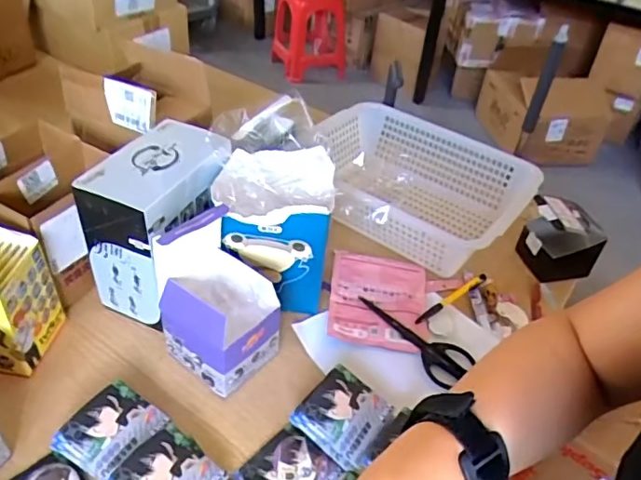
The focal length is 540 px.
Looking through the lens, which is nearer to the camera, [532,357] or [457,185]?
[532,357]

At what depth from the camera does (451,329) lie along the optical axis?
2.322ft

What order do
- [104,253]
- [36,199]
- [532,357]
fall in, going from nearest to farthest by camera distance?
1. [532,357]
2. [104,253]
3. [36,199]

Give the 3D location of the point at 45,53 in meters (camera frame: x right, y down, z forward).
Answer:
(-0.674, -0.457, 1.323)

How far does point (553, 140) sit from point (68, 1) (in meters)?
2.137

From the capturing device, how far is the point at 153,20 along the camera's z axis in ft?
4.110

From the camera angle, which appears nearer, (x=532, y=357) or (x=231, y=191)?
(x=532, y=357)

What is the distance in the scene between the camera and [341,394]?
59.1 centimetres

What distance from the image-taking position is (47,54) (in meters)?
1.326

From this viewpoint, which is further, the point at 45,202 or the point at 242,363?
the point at 45,202

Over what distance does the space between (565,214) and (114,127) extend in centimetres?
68.0

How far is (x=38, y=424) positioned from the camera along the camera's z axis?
57.9 cm

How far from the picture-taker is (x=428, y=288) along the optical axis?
76.8cm

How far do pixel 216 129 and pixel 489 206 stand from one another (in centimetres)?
48.4

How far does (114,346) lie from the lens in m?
0.660

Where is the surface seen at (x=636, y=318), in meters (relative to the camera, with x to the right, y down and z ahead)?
(0.172, 0.043, 0.294)

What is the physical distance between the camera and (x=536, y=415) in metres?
0.315

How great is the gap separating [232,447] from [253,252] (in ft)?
0.723

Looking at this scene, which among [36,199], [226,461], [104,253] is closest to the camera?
[226,461]

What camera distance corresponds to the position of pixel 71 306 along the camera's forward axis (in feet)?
2.283

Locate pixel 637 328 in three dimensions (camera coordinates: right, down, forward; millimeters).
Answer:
(171, 48, 292)

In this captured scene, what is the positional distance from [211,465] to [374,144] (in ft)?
2.140

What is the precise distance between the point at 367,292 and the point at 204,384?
25.2 cm
